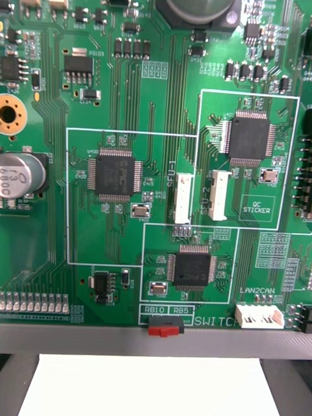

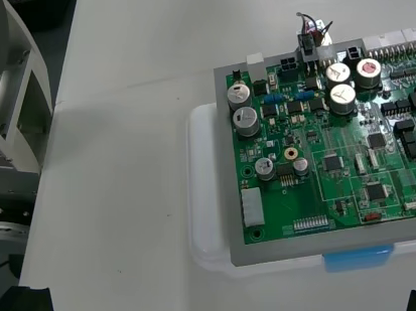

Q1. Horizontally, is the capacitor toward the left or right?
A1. right

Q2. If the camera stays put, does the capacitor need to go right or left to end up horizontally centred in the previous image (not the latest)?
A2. right

